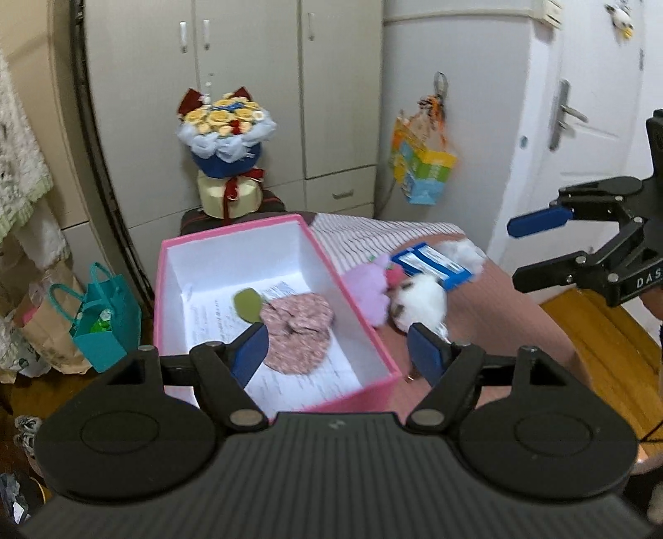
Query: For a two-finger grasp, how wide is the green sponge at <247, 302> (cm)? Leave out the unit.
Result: 3.9
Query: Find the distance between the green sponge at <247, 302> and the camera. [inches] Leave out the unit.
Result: 16.3
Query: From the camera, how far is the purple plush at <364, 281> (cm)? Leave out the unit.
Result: 43.7
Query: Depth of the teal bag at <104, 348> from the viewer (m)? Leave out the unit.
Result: 0.748
